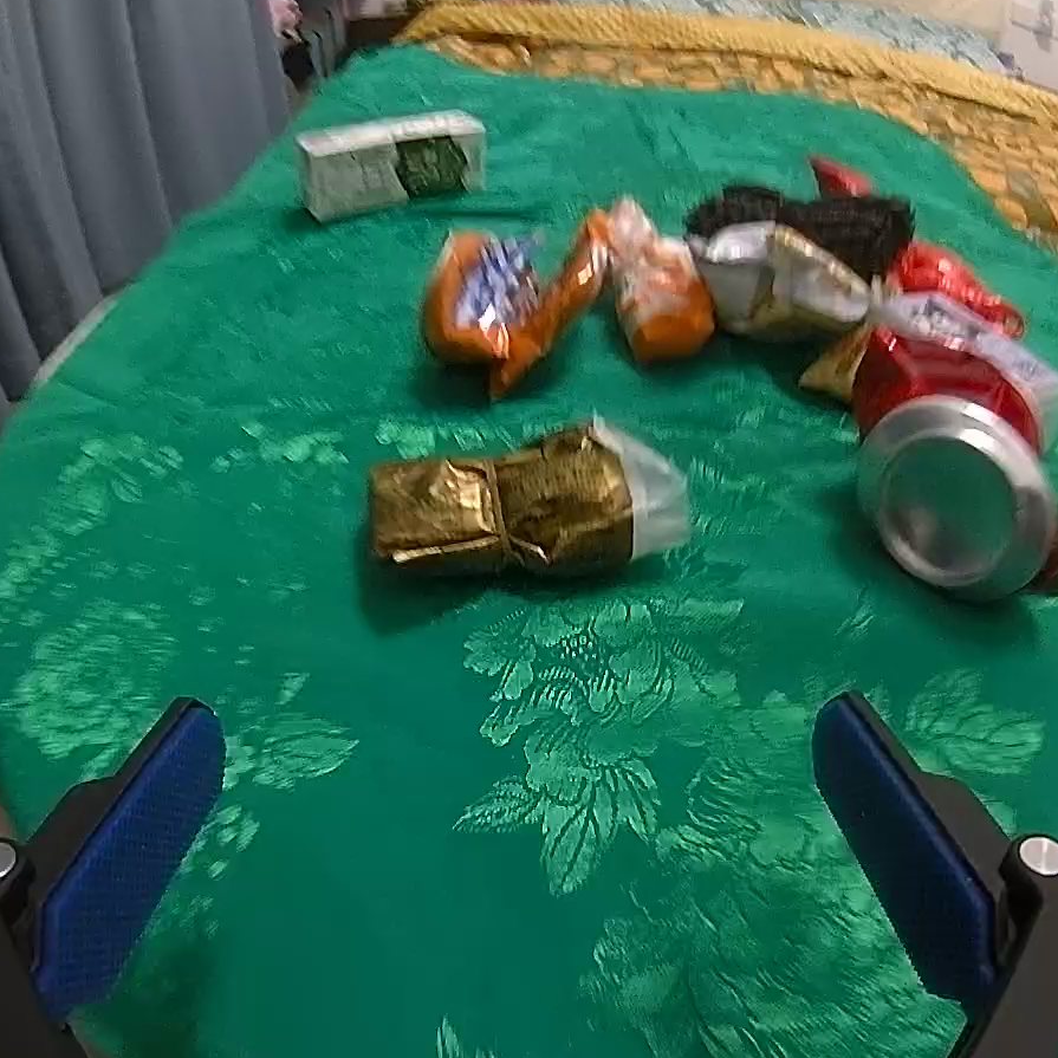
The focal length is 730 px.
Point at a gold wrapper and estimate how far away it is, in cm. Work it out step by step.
Pixel: (510, 513)
Endpoints: (370, 544), (683, 480)
Size in the image = √((683 − 370)² + (544 − 480)²) = 319 px
Real size ≈ 9.0 cm
Distance = focal length × real size ÷ size in the image = 730 × 9.0 ÷ 319 = 20.6 cm
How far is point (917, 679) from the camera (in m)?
0.181
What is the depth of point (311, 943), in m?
0.134
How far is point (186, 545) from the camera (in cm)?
22.7
